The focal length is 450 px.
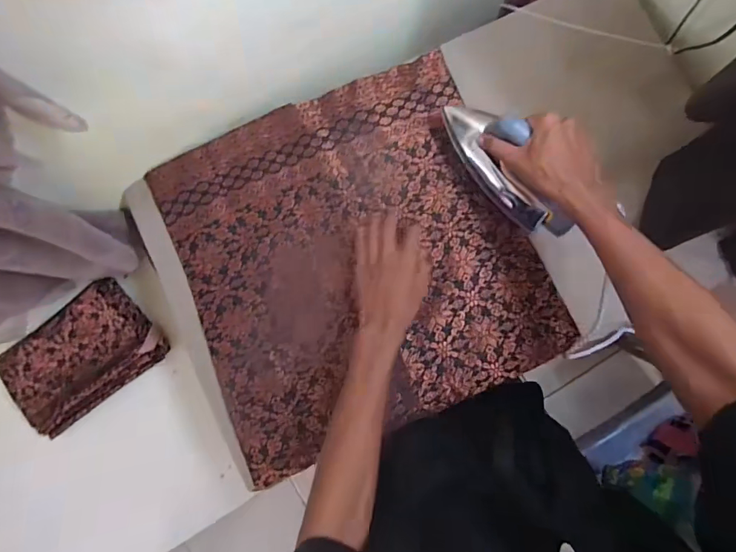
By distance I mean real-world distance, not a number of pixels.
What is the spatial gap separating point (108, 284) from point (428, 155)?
59.6 centimetres

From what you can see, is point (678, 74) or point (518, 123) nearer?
point (518, 123)

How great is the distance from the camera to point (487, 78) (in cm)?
68.4

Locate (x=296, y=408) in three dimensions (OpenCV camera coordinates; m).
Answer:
(-0.099, 0.185, 0.621)

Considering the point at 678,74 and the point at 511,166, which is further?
the point at 678,74

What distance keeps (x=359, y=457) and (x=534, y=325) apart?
0.31m

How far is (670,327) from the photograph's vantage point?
0.39 meters

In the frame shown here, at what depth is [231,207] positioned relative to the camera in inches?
26.49

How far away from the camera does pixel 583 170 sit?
491 millimetres

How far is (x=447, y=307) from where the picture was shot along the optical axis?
0.63 m

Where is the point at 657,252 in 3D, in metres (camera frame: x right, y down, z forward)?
(0.278, -0.022, 0.432)

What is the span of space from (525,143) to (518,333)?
0.25 meters

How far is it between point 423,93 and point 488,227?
0.22 meters

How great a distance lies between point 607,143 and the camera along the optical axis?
2.171ft

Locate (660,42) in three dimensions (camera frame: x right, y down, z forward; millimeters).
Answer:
(421, -337, 646)

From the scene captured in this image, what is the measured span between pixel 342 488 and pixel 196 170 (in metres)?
0.49

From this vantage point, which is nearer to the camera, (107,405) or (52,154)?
(52,154)

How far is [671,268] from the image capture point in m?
0.42

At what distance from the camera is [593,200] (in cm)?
46.9

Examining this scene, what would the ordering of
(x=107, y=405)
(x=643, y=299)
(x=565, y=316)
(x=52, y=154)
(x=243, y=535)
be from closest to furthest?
(x=643, y=299) → (x=52, y=154) → (x=565, y=316) → (x=107, y=405) → (x=243, y=535)

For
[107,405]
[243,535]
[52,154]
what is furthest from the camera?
[243,535]

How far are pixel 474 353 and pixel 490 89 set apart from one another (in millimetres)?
403

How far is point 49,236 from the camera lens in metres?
0.57
